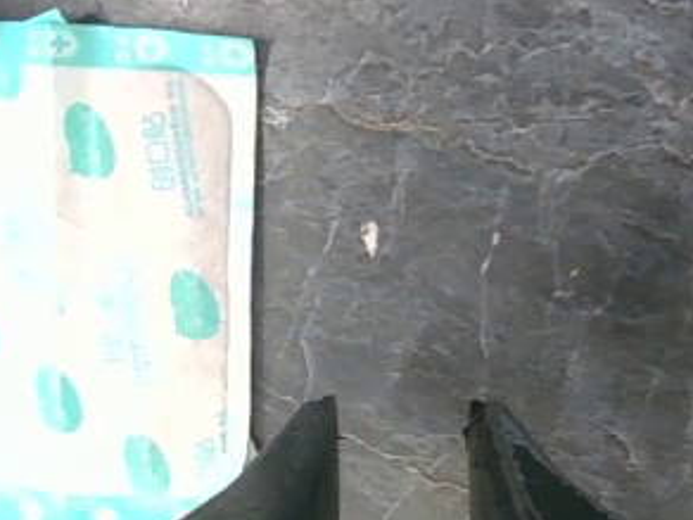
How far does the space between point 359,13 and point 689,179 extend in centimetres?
5.8

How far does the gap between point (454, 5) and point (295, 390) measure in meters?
0.069

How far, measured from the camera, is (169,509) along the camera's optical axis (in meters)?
0.185

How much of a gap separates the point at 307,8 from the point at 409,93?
0.021 m

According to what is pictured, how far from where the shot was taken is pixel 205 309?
176 mm

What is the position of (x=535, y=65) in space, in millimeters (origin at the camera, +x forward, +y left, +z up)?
(158, -29, 30)

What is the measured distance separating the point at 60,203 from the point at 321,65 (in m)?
0.050

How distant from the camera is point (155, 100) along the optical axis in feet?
0.558

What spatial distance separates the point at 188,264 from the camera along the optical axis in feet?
0.575

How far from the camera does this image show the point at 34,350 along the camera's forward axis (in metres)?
0.185

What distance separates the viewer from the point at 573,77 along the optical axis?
0.517 ft

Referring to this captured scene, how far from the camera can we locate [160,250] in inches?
6.90

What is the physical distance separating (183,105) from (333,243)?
0.033 meters

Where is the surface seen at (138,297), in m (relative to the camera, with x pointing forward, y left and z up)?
(0.178, 0.035, -0.007)

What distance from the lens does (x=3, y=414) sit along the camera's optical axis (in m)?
0.189

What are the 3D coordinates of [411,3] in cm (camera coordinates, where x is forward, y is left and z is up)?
(16.0, -1.0, 4.0)

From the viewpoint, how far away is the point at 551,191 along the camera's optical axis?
16.2 centimetres
